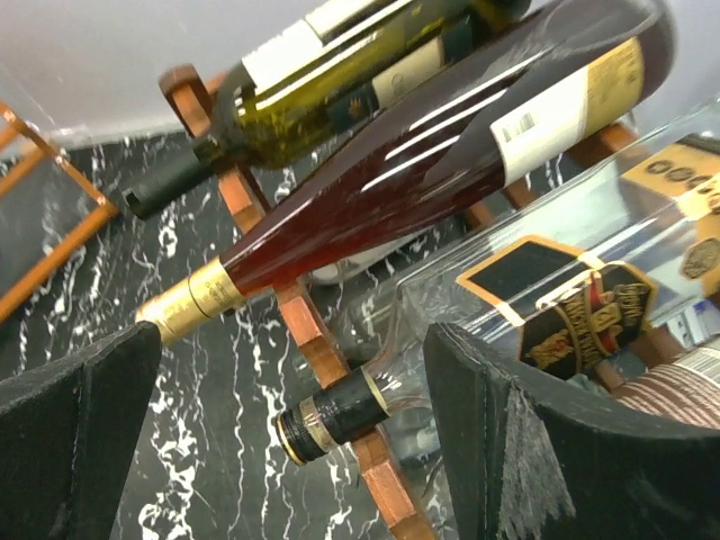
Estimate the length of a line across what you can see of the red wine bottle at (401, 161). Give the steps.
True span ≈ 6.5 cm
Edges: (374, 119), (439, 219)
Apparent span = √((439 - 374)² + (219 - 119)²) = 119 px
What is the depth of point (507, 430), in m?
0.091
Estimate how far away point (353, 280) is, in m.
0.547
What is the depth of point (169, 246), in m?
0.617
